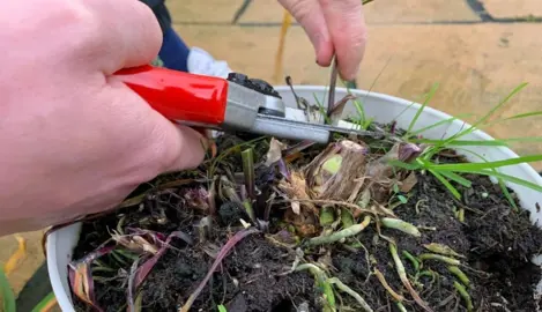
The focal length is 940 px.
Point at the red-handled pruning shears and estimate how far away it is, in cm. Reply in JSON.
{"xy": [221, 103], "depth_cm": 47.2}
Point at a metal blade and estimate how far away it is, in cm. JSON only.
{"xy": [307, 128], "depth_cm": 51.0}
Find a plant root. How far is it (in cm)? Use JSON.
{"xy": [340, 234], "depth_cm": 49.8}
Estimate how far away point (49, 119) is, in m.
0.41
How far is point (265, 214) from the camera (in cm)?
51.1
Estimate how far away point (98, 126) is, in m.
0.43
